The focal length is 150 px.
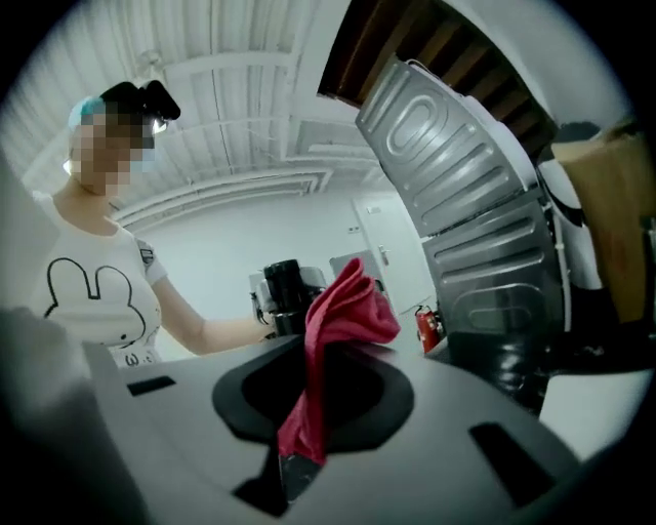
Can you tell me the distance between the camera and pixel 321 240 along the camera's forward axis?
2131 millimetres

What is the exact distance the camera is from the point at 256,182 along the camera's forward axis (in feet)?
5.775

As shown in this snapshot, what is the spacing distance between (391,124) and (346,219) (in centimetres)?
175.3

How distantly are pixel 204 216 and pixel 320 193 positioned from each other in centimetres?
173.6

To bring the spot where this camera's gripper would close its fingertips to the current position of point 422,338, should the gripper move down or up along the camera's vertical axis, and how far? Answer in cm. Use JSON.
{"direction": "down", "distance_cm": 49.0}

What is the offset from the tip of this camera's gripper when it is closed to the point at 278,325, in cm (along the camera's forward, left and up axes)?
(2.4, 3.0, -0.4)

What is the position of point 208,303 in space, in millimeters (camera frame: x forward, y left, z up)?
(1607, 1332, -495)

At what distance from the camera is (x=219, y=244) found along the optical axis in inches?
70.50

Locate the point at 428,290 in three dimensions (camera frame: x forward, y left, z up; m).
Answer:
(2.380, -1.939, -0.507)

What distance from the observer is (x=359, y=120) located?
71.3cm

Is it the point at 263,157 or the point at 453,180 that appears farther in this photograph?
the point at 263,157

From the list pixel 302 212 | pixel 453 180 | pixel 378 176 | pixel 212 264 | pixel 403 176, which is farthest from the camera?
pixel 378 176

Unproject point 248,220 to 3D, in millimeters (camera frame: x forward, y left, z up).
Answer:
(1950, 952, 554)

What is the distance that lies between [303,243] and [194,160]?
5.736 feet

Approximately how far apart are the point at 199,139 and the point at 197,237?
46.95 inches

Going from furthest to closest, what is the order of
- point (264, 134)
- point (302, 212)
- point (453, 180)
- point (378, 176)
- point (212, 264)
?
point (378, 176), point (302, 212), point (212, 264), point (264, 134), point (453, 180)

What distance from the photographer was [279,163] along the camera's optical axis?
1865 mm

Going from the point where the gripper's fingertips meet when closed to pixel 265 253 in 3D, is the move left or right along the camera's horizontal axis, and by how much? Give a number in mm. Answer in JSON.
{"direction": "left", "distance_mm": 669}

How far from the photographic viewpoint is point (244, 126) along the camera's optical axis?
123.5cm

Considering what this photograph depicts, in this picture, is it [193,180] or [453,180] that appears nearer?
[453,180]

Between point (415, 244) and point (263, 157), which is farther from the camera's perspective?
point (415, 244)

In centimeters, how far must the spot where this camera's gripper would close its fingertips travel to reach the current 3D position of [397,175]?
81.0

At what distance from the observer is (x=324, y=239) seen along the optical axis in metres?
2.142

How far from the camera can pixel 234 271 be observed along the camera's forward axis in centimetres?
176.7

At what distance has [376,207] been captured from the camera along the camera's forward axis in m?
2.510

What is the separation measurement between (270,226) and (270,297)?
79.99 inches

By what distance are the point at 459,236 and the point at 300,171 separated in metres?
1.870
